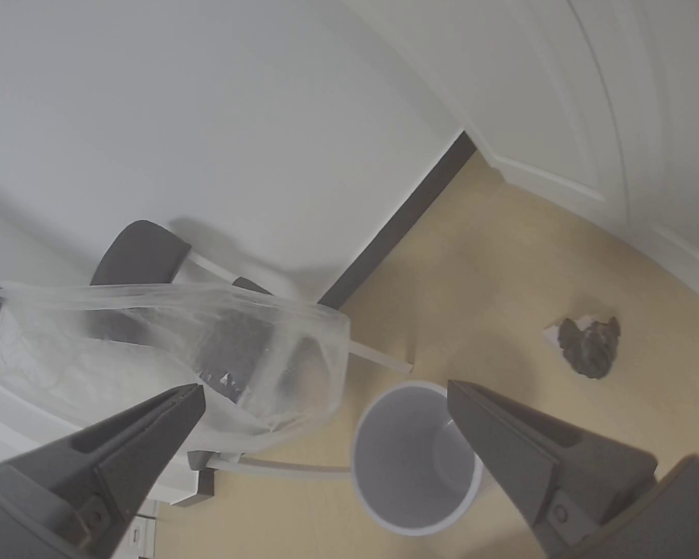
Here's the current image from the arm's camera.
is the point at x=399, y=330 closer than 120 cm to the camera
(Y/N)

Y.

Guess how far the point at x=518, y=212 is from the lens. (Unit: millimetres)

About 629 mm.

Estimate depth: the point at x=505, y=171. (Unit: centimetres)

The depth is 60 cm.

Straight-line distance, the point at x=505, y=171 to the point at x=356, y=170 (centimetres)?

I'd say 42 cm.

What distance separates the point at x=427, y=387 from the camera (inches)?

Approximately 15 in.

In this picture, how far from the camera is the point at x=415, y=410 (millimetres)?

It's 475 mm away.

